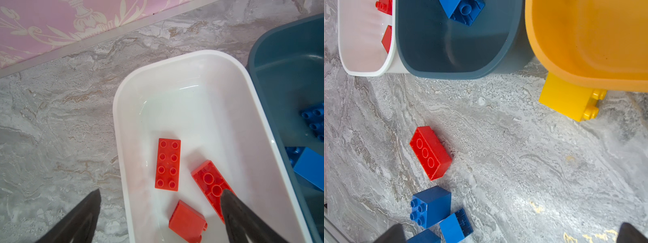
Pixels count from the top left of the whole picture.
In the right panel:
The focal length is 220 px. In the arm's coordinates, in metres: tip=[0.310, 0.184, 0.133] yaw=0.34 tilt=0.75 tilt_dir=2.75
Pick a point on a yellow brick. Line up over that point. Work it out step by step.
Yellow brick: at (569, 101)
Going straight down, the gripper lands at: (583, 173)
Offset right in the image ≈ -0.001 m
Offset up in the image ≈ 0.060 m
Image right, in the arm's axes = (cos(yaw), sin(yaw)) = (cos(0.34), sin(0.34)) = (0.943, 0.333)
Image up, in the arm's axes = (-sin(yaw), cos(yaw)) = (-0.333, 0.943)
Move = offset right · image right + offset up · image up = -0.001 · (0.943, 0.333) + 0.060 · (-0.333, 0.943) = (-0.021, 0.056) m
Target = tip + move = (0.310, 0.184) + (-0.021, 0.056) = (0.289, 0.240) m
Distance to move = √((-0.021)² + 0.056²) = 0.060 m
Already lined up (within 0.02 m)? 0.060 ≥ 0.02, so no
